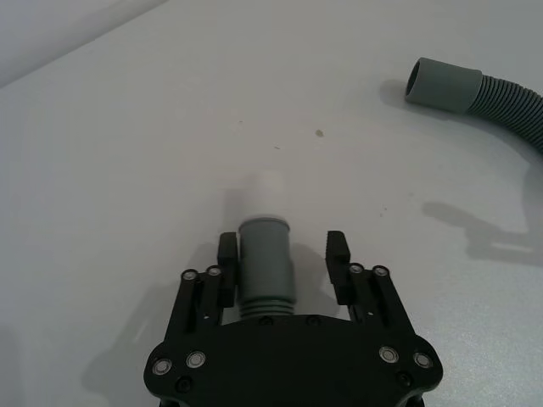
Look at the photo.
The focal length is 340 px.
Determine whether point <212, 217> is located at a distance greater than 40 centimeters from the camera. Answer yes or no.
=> No.
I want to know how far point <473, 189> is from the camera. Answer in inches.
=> Close to 8.0 inches.
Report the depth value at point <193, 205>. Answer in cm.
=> Estimated at 17.2 centimeters.
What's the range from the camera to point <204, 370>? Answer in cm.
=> Depth: 9.5 centimeters.
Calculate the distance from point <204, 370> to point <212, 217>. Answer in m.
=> Somewhere around 0.087 meters.
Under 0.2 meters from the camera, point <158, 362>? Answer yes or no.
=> Yes.
